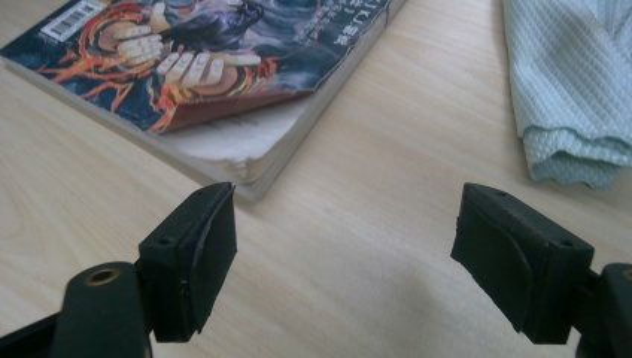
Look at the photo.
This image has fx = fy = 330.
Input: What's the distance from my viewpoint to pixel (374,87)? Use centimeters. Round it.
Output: Close to 17 centimeters.
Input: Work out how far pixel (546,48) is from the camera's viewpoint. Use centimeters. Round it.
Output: It's roughly 16 centimeters from the lens.
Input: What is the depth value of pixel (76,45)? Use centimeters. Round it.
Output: I'd estimate 18 centimeters.
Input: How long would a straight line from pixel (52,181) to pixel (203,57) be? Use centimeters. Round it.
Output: About 10 centimeters, straight-line.
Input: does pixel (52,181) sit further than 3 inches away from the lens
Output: Yep.
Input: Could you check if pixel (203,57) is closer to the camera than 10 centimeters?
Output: Nope.
